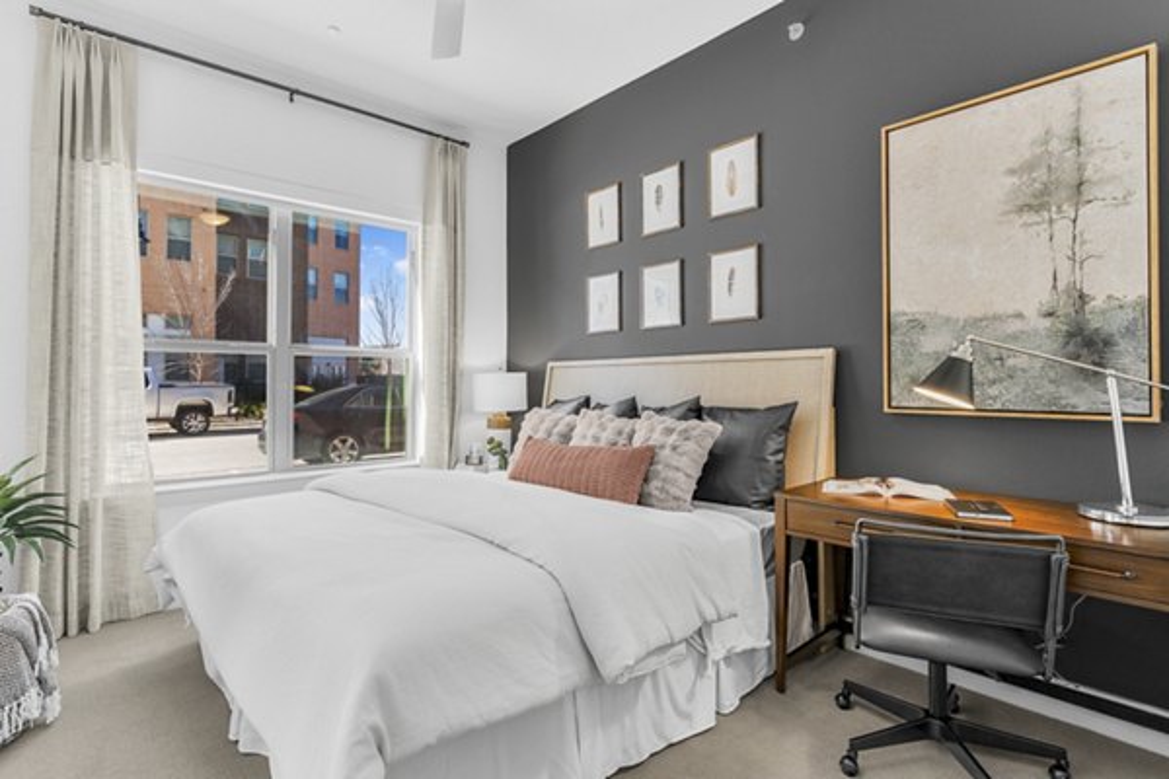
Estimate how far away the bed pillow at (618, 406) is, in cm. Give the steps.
Endpoints: (591, 409), (637, 400)
Actual span: about 25.9 cm
Span in pixels = sqrt((637 - 591)^2 + (409 - 400)^2) = 47 px
Focal length: about 620 px
Depth = focal length * actual span / span in pixels = 620 * 25.9 / 47 = 341.7 cm
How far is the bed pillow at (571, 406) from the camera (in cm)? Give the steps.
Endpoints: (546, 409), (591, 402)
Actual span: about 27.0 cm
Span in pixels = sqrt((591 - 546)^2 + (409 - 402)^2) = 46 px
Depth = focal length * actual span / span in pixels = 620 * 27.0 / 46 = 363.9 cm
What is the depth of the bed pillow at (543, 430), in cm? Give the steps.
Endpoints: (511, 460), (577, 415)
Actual span: about 42.9 cm
Span in pixels = sqrt((577 - 511)^2 + (460 - 415)^2) = 80 px
Depth = focal length * actual span / span in pixels = 620 * 42.9 / 80 = 332.5 cm
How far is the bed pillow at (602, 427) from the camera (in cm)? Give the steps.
Endpoints: (573, 426), (634, 431)
Actual span: about 29.2 cm
Span in pixels = sqrt((634 - 573)^2 + (431 - 426)^2) = 61 px
Depth = focal length * actual span / span in pixels = 620 * 29.2 / 61 = 296.8 cm
